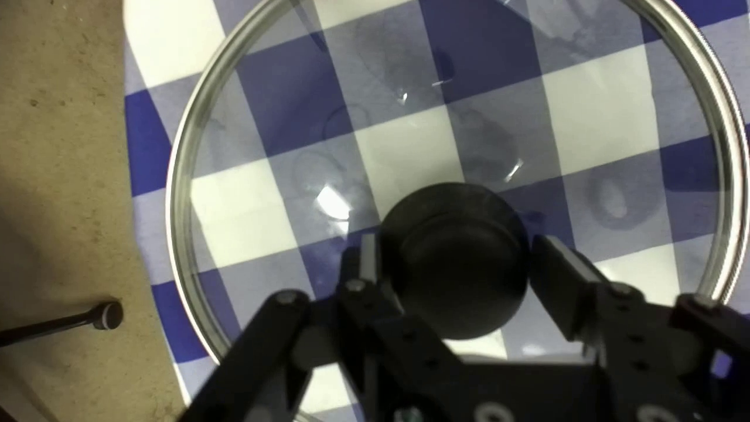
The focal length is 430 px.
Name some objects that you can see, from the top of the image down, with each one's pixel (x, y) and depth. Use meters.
- blue checkered tablecloth: [578, 113]; 0.181 m
- black metal leg: [105, 316]; 1.062 m

